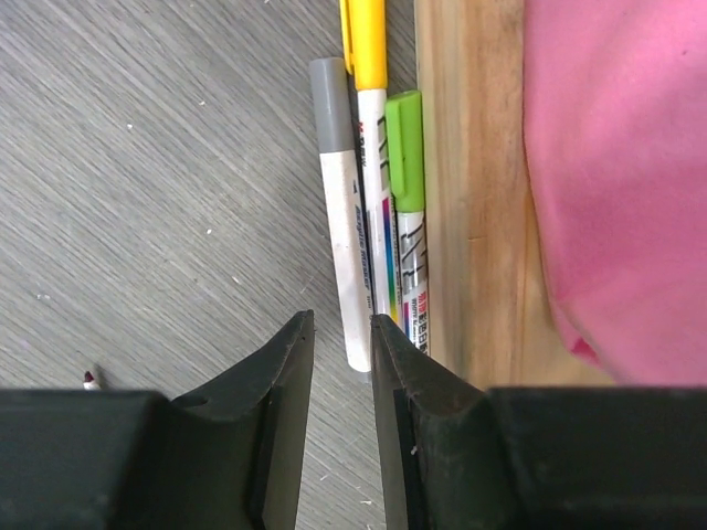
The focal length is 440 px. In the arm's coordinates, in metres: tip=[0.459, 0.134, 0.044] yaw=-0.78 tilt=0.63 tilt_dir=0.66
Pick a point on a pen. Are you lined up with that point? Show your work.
Pen: pixel (327, 72)
Spot straight below the gripper: (337, 303)
Offset right in the image ≈ -0.002 m
Offset up in the image ≈ 0.082 m
Image right, in the arm's axes = (cos(yaw), sin(yaw)) = (cos(-0.78), sin(-0.78)) = (0.711, -0.703)
Image up, in the arm's axes = (-sin(yaw), cos(yaw)) = (0.703, 0.711)
Move = offset right × image right + offset up × image up = -0.002 × (0.711, -0.703) + 0.082 × (0.703, 0.711) = (0.056, 0.060) m
Target = tip + move = (0.459, 0.134) + (0.056, 0.060) = (0.515, 0.194) m
Distance to move = √(0.056² + 0.060²) = 0.082 m
Lined up (within 0.02 m)? 0.082 ≥ 0.02, so no
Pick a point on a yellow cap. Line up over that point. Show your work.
Yellow cap: pixel (371, 43)
Spot straight below the gripper: (337, 303)
Offset right in the image ≈ 0.012 m
Offset up in the image ≈ 0.090 m
Image right, in the arm's axes = (cos(yaw), sin(yaw)) = (cos(-0.78), sin(-0.78)) = (0.711, -0.703)
Image up, in the arm's axes = (-sin(yaw), cos(yaw)) = (0.703, 0.711)
Move = offset right × image right + offset up × image up = 0.012 × (0.711, -0.703) + 0.090 × (0.703, 0.711) = (0.072, 0.056) m
Target = tip + move = (0.459, 0.134) + (0.072, 0.056) = (0.531, 0.190) m
Distance to move = √(0.072² + 0.056²) = 0.091 m
Lined up before the move (within 0.02 m)? 0.091 ≥ 0.02, so no
